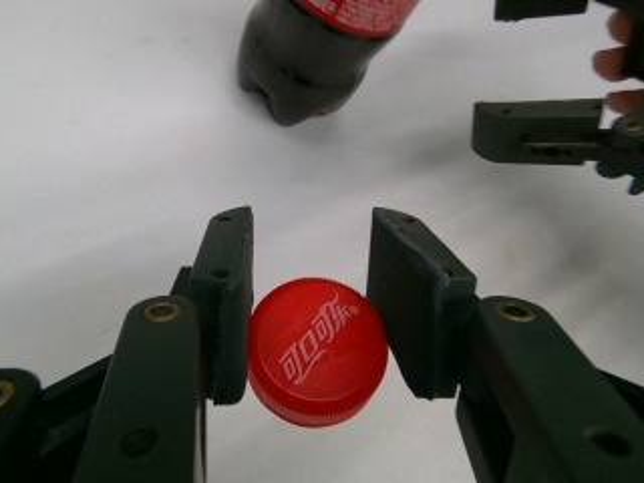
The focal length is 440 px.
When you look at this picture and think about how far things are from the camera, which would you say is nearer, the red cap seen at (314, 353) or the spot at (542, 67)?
The red cap seen at (314, 353)
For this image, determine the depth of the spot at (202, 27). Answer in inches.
8.7 in
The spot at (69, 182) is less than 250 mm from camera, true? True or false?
True
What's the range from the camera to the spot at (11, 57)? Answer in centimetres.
17.3 cm
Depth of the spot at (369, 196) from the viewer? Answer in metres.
0.229 m
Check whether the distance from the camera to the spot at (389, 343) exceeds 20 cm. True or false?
False
